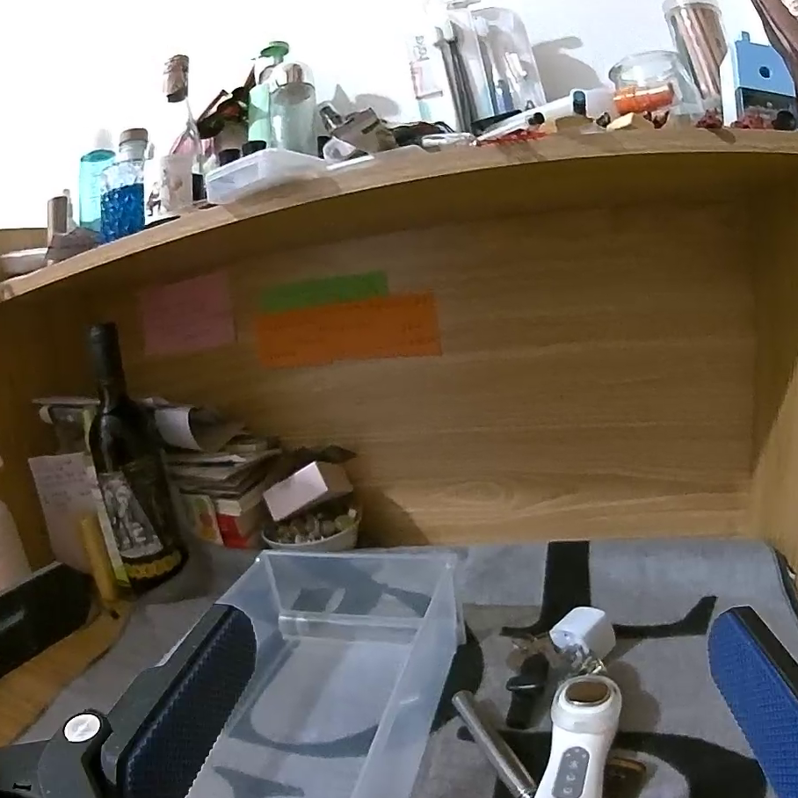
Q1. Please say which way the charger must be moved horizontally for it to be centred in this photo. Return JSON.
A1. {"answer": "left"}

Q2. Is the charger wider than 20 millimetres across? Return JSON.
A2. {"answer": true}

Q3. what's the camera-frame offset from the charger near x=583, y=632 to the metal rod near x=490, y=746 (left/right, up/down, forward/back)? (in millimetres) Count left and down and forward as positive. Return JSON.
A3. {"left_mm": 64, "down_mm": 51, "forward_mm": -66}

